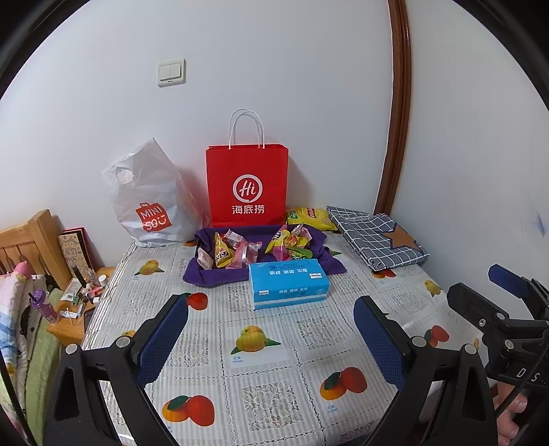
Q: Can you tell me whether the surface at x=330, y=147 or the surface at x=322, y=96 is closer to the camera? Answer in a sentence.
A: The surface at x=322, y=96 is nearer the lens.
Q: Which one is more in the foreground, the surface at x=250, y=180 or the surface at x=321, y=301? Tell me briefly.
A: Should be the surface at x=321, y=301.
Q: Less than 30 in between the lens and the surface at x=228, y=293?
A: yes
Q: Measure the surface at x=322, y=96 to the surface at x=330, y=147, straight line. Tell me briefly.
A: Around 7.4 in, point to point.
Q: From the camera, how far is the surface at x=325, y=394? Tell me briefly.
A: About 9.9 in from the camera.
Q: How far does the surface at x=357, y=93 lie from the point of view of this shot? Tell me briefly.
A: About 22.2 in.
